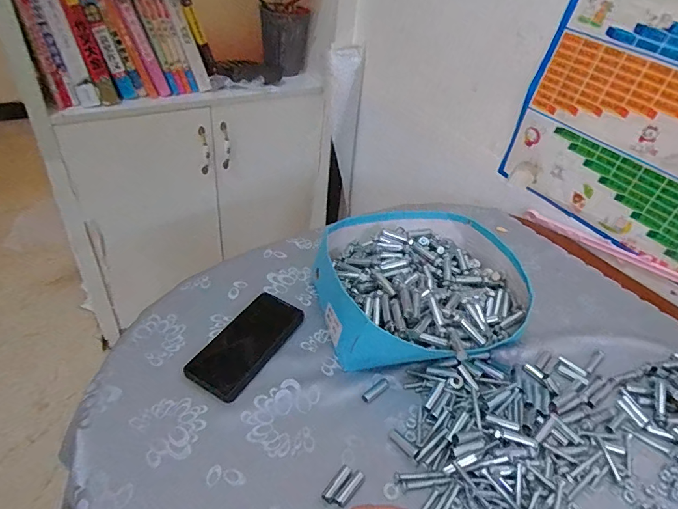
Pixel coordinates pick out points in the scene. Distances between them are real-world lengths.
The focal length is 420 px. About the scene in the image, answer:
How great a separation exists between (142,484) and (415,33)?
1096 mm

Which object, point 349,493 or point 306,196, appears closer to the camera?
point 349,493

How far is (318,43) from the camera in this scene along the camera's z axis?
4.073ft

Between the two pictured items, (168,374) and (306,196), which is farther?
(306,196)

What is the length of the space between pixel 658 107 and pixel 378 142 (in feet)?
2.382

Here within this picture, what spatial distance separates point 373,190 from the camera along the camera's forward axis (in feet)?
4.394

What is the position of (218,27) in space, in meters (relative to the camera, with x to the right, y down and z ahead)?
(-0.340, -0.641, 1.196)

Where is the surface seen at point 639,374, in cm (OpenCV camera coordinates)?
(42.2, 16.9, 59.6)

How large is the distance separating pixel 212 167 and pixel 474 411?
1.017 meters

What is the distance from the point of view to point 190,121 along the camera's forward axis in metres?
1.135

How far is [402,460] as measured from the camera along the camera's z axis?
472 mm

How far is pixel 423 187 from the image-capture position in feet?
3.941

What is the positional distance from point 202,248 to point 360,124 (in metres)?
0.650

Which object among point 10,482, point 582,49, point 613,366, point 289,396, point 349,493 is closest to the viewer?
point 349,493

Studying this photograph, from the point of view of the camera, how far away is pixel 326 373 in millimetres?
551

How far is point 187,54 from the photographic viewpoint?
1.100m

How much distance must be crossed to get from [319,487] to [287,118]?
107.4 cm

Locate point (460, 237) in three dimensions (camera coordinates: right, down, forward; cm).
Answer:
(21.0, -2.9, 73.4)

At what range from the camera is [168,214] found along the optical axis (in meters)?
1.277

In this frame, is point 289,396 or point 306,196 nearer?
point 289,396

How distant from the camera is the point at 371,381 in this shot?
543mm

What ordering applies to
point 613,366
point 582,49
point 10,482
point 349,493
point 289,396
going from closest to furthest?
point 349,493
point 289,396
point 613,366
point 582,49
point 10,482

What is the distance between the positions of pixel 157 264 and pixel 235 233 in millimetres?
268
